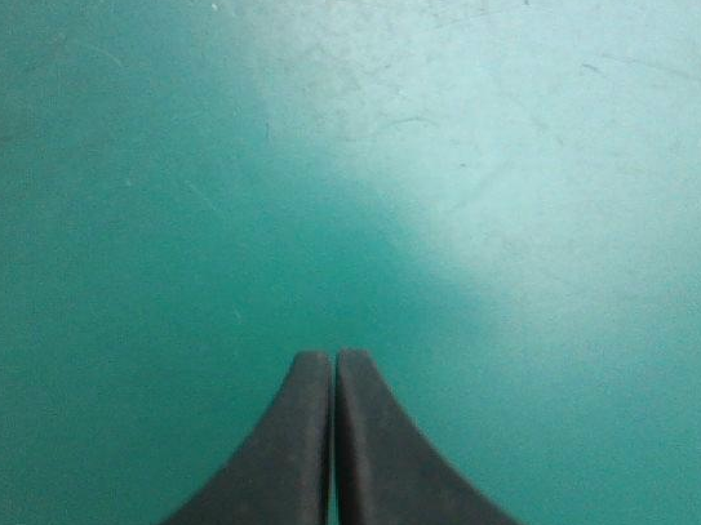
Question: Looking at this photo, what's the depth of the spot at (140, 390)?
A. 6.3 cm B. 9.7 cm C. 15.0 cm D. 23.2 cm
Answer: D

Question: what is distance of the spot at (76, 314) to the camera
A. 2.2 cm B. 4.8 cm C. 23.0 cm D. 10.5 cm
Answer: C

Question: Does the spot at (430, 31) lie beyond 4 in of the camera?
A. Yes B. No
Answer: A

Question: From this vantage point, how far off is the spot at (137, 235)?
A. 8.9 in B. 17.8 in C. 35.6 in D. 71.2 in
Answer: A

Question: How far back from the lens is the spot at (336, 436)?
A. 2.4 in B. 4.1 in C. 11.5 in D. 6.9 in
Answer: B

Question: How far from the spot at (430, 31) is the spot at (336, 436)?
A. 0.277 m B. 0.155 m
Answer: B

